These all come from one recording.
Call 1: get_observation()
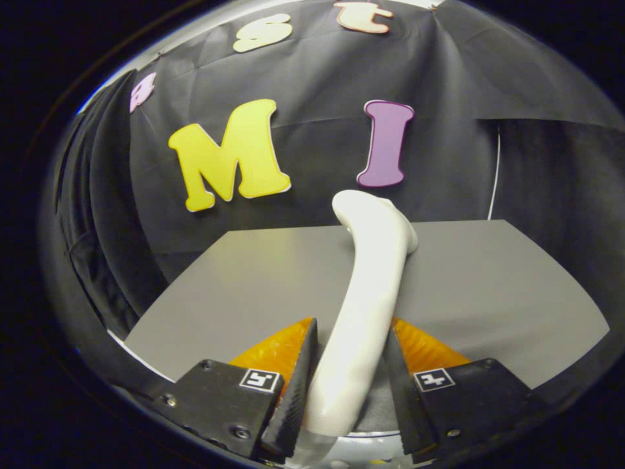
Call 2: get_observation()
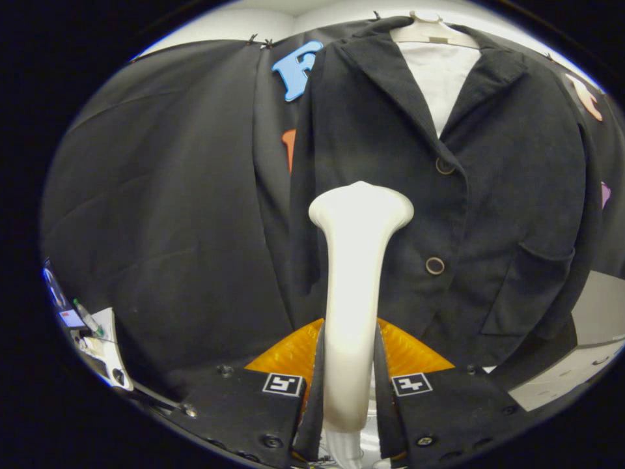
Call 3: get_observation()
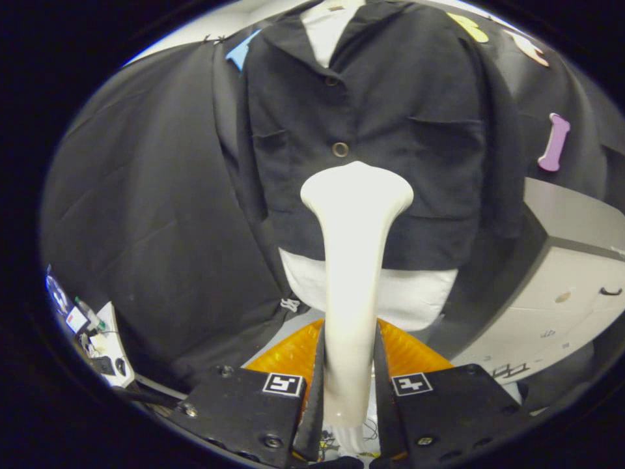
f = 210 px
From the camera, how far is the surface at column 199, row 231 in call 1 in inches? approx. 25.5 in
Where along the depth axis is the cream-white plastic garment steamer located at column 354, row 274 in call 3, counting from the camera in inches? approx. 5.0 in
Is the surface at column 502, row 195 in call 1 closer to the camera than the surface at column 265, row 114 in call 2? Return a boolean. true
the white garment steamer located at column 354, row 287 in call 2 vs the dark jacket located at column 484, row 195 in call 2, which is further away the dark jacket
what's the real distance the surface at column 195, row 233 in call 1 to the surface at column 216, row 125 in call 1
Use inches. approx. 16.0 in
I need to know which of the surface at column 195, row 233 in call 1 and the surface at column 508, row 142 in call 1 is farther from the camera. the surface at column 195, row 233 in call 1
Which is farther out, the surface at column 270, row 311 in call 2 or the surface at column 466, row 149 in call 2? the surface at column 270, row 311 in call 2
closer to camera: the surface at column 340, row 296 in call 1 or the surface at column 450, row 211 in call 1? the surface at column 340, row 296 in call 1
